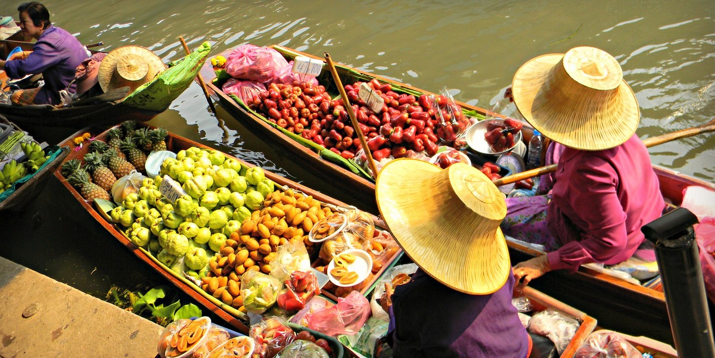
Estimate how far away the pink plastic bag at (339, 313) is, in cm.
277.0
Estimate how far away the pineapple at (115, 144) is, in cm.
500.8
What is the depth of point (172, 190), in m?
3.732
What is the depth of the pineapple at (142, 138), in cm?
490.2
